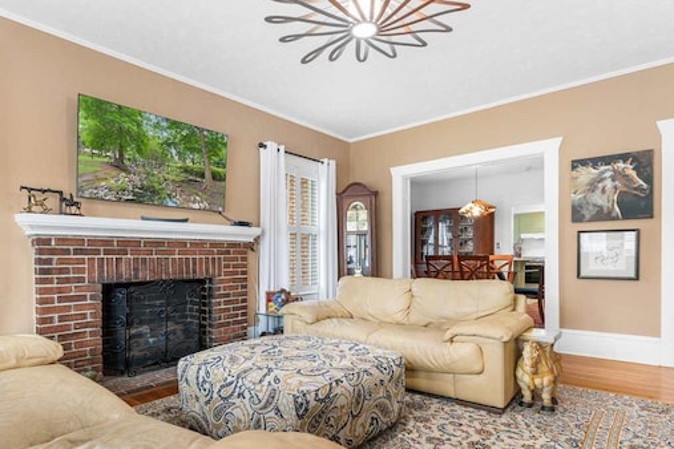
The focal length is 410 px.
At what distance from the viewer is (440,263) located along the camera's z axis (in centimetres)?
501

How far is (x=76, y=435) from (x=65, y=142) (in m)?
2.44

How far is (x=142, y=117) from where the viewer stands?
11.3ft

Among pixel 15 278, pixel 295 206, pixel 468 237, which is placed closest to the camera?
pixel 15 278

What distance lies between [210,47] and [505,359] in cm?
320

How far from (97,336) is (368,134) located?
4183mm

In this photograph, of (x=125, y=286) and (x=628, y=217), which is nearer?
(x=125, y=286)

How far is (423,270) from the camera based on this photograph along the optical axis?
8444 mm

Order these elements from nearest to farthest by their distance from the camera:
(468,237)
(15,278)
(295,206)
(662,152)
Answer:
(15,278)
(662,152)
(295,206)
(468,237)

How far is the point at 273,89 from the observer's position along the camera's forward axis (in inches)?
165

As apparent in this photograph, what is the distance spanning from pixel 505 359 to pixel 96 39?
12.4ft

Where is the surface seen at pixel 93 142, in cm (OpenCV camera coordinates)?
(-190, -63, 307)

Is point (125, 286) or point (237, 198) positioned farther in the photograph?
point (237, 198)

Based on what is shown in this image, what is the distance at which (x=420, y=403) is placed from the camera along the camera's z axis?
273cm

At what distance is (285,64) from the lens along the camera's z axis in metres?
3.64

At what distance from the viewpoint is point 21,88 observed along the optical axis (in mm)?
2796

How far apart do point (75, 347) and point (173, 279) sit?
3.12ft

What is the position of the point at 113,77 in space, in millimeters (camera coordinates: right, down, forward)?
(-1871, -1221, 3333)

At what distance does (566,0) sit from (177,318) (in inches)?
154

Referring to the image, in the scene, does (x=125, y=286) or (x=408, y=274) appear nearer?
(x=125, y=286)

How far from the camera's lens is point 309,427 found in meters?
1.78

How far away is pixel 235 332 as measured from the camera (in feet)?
13.2

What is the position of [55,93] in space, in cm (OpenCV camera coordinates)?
(-213, -98, 297)
